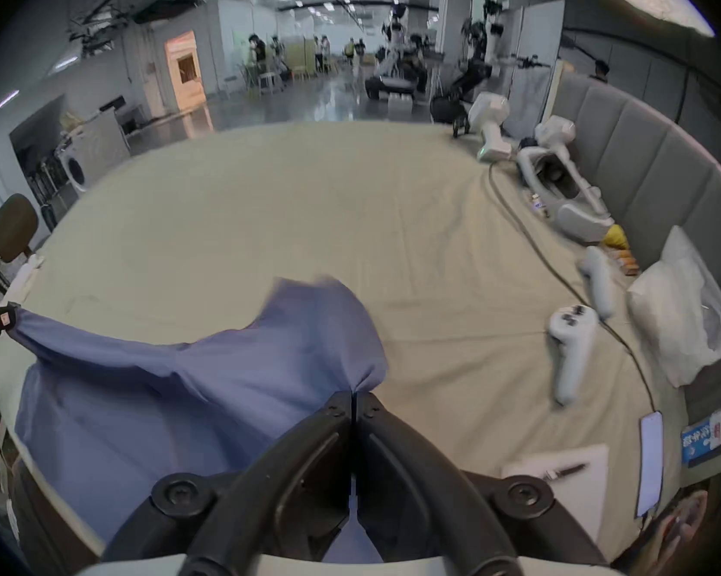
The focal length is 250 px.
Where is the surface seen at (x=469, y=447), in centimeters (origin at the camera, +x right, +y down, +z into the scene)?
(10.0, 14.6, 18.1)

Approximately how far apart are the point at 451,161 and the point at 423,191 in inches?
7.33

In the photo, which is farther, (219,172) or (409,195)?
(219,172)

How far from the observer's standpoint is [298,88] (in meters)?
3.919

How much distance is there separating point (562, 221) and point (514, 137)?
2719 mm

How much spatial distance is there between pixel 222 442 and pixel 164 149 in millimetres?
1131

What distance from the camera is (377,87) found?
9.036 feet

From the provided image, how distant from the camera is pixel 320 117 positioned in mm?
2356

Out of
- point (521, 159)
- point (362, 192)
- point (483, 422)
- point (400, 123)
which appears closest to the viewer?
point (483, 422)

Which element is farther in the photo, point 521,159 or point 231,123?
point 231,123

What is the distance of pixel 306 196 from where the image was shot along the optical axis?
400 mm

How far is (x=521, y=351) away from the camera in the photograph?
0.778ft

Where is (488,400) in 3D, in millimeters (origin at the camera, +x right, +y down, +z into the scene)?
(127, 112, 207)

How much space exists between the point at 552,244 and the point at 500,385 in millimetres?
298

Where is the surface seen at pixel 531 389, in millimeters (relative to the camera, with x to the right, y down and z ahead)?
(186, 110, 210)

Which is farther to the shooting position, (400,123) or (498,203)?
(400,123)

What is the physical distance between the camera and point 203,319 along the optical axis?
252 mm

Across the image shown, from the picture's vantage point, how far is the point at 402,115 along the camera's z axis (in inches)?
95.37

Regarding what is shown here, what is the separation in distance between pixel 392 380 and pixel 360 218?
0.788 feet

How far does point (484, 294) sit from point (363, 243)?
0.566 ft

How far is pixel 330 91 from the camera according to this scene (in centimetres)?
351.0

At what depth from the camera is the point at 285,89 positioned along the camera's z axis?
3950 mm

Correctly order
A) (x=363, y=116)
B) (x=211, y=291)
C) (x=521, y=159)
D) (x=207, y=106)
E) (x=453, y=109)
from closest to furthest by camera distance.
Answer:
(x=211, y=291), (x=521, y=159), (x=453, y=109), (x=363, y=116), (x=207, y=106)
